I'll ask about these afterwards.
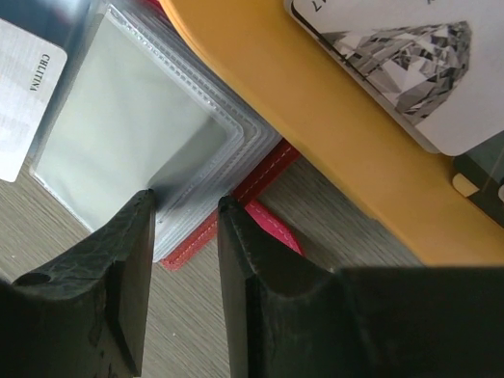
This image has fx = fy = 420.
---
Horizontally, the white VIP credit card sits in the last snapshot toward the right.
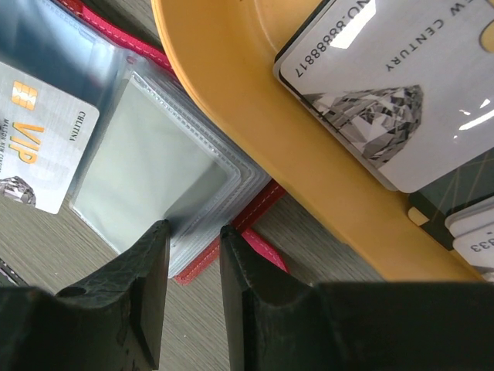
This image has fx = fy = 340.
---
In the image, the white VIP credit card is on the right.
